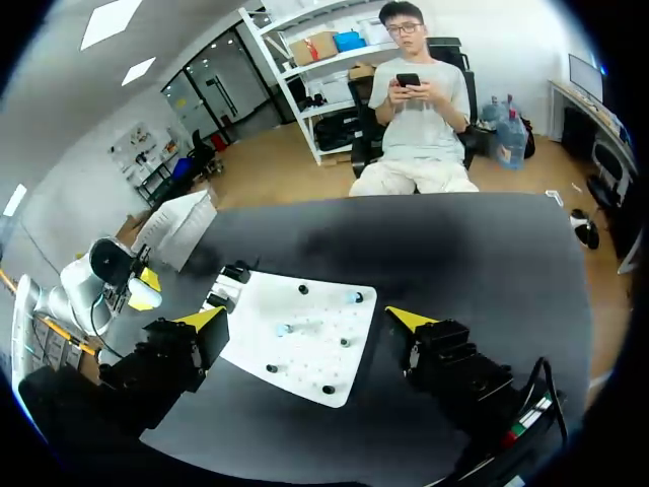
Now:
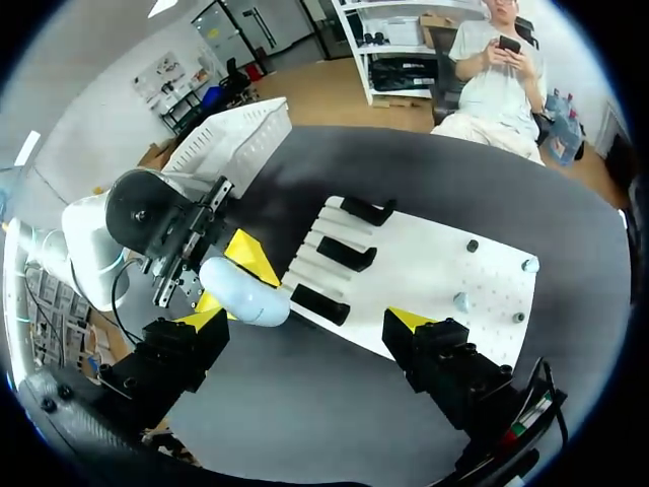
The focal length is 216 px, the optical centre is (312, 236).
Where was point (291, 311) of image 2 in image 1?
hidden
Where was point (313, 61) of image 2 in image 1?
[271, 127]
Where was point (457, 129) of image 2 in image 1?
[374, 179]
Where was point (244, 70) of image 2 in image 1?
[210, 141]
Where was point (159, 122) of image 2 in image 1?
[135, 193]
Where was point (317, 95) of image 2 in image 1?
[273, 163]
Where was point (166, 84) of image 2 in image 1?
[140, 155]
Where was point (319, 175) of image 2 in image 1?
[224, 250]
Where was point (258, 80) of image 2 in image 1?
[223, 150]
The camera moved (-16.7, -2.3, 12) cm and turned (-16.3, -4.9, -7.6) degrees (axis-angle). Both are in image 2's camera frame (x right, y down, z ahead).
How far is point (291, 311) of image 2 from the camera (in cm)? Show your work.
Same point in image 1: hidden, so can't triangulate
Depth ≈ 24.5 cm
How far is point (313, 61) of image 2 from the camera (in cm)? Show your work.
Same point in image 1: (271, 127)
Lens distortion: too large to triangulate
Depth ≈ 290.1 cm
